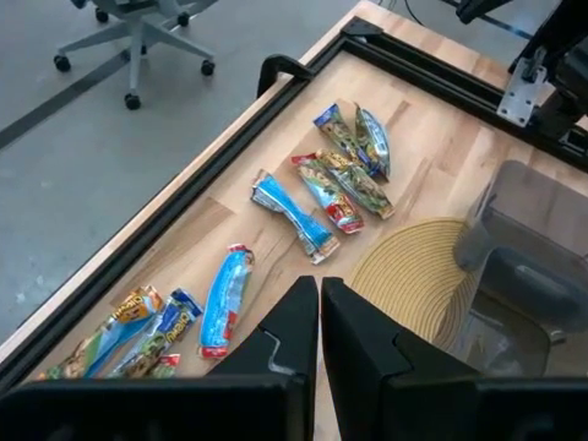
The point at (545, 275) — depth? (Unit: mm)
Approximately 431 mm.
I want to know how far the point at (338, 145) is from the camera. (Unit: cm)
Maybe 57.0 cm.
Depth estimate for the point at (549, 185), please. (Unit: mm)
Depth: 515 mm.
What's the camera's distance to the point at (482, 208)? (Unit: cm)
I'd estimate 46.4 cm.
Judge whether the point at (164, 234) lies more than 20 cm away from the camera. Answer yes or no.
yes
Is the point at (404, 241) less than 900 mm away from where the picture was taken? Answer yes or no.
yes
